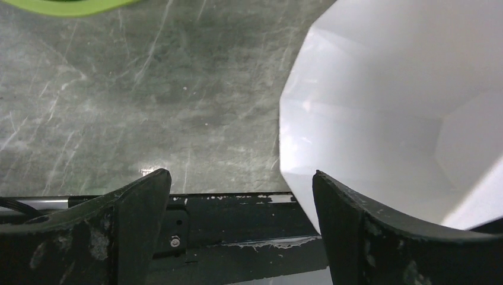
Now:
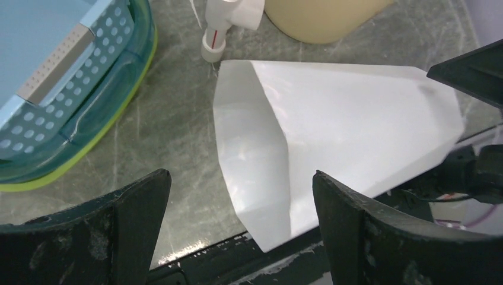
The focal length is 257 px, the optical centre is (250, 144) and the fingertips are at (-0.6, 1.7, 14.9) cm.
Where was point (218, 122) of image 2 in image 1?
[305, 51]
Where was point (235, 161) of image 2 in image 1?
[297, 108]
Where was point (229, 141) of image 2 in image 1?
[303, 81]
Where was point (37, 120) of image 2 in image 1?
out of view
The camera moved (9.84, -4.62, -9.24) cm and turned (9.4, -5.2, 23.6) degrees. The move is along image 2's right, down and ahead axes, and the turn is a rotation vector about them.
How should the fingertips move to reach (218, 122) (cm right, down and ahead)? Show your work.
Match in image 1: (305, 51)
Lens distortion: small
Corrected for the turn = (305, 51) rotated by (-9.4, 5.2, -23.6) degrees = (293, 76)
Parallax in x = 293 − 218 = 75 px
Pixels from centre = 293 − 250 = 43 px
Depth = (focal length × move right − pixels from centre × move ahead) ÷ parallax = (257 × 9.84 − 43 × (-9.24)) ÷ 75 = (2528.88 − (-397.32)) ÷ 75 = 2926.2 ÷ 75 = 39.0 cm
Right of the camera = (x − centre x) × depth ÷ focal length = (218 − 250) × 39.0 ÷ 257 = -4.9 cm
Down from the camera = (y − centre y) × depth ÷ focal length = (122 − 144) × 39.0 ÷ 257 = -3.3 cm
From the fingertips = (right, down, depth) − fingertips = (-4.9, -3.3, 39.0) − (-0.6, 1.7, 14.9) = (-4.3, -5.0, 24.1) cm
If I closed now, would that point be between the fingertips? no
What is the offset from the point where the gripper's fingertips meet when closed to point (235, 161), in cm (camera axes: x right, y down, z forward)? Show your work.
Match in image 1: (297, 108)
Lens distortion: small
Corrected for the turn = (297, 108) rotated by (-9.4, 5.2, -23.6) degrees = (310, 128)
Parallax in x = 310 − 235 = 75 px
Pixels from centre = 310 − 250 = 60 px
Depth = (focal length × move right − pixels from centre × move ahead) ÷ parallax = (257 × 9.84 − 60 × (-9.24)) ÷ 75 = (2528.88 − (-554.4)) ÷ 75 = 3083.28 ÷ 75 = 41.1 cm
Right of the camera = (x − centre x) × depth ÷ focal length = (235 − 250) × 41.1 ÷ 257 = -2.4 cm
Down from the camera = (y − centre y) × depth ÷ focal length = (161 − 144) × 41.1 ÷ 257 = 2.7 cm
From the fingertips = (right, down, depth) − fingertips = (-2.4, 2.7, 41.1) − (-0.6, 1.7, 14.9) = (-1.8, 1.0, 26.2) cm
If I closed now, would that point be between the fingertips? no
